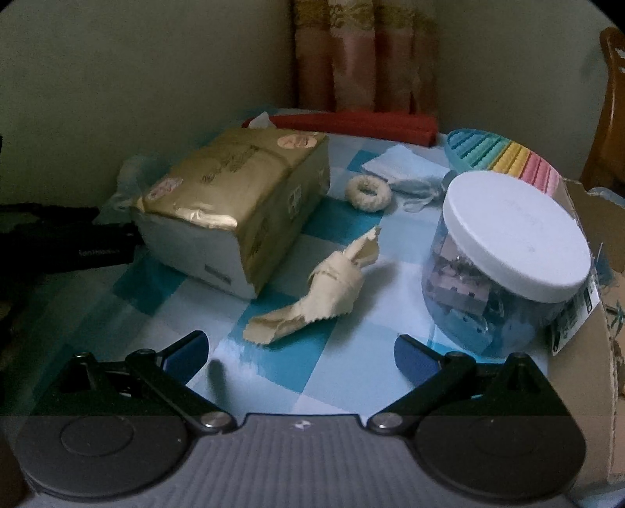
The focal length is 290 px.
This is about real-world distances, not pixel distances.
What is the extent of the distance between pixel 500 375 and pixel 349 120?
0.36 m

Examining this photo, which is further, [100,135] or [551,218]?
[100,135]

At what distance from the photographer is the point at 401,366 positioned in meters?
0.13

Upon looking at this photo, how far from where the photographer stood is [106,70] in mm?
191

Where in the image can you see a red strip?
[352,121]

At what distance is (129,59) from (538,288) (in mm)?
390

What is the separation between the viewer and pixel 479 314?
5.11 inches

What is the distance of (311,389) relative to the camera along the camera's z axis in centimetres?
13.9

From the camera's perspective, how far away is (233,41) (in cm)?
33.6

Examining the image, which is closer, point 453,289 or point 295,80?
point 453,289

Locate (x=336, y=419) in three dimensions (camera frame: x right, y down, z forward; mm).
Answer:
(7, 36, 62)

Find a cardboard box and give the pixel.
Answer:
[598, 281]

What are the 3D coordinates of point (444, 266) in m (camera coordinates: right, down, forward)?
(0.074, -0.001, 0.142)

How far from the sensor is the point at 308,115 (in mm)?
371

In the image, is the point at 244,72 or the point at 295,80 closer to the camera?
the point at 244,72

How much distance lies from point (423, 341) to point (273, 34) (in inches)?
21.65

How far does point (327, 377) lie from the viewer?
5.66 inches

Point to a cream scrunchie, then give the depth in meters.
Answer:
(368, 192), 0.251 meters

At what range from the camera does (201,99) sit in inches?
13.30

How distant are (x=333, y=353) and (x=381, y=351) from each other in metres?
0.03

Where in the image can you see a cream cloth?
(320, 289)

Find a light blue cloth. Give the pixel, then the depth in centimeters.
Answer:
(406,164), 24.1 centimeters

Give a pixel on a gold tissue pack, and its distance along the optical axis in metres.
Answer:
(234, 203), 0.151 metres
